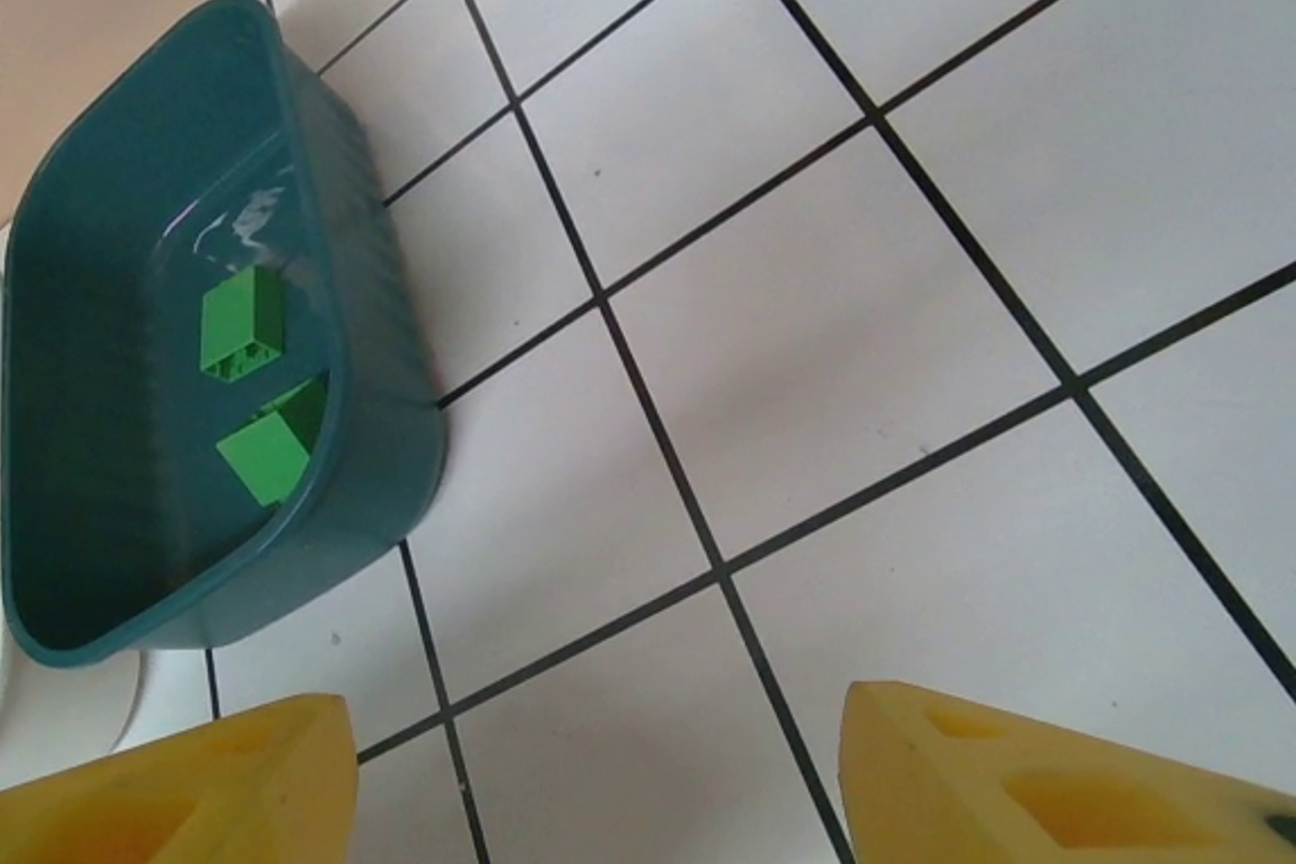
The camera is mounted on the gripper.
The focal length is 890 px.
The camera sees the teal container at (337, 339) at a depth of 25.3 centimeters.
The breadth of the teal container at (337, 339) is about 16.7 centimeters.
